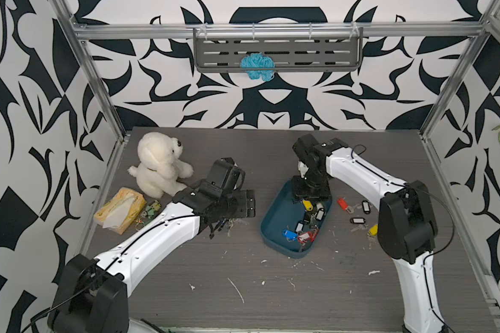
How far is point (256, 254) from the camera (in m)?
0.923
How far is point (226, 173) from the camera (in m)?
0.649
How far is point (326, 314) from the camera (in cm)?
82.3
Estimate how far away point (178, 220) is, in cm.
54.9
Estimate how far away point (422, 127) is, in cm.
126.1
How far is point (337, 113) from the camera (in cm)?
121.2
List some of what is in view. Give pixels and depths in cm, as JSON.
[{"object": "white teddy bear", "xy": [159, 170], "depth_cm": 92.3}]
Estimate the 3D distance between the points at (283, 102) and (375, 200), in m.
0.640
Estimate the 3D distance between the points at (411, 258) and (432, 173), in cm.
64.9
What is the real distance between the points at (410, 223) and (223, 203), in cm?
36.3
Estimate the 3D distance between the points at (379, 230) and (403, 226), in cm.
5.2
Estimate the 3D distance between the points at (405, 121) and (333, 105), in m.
0.303
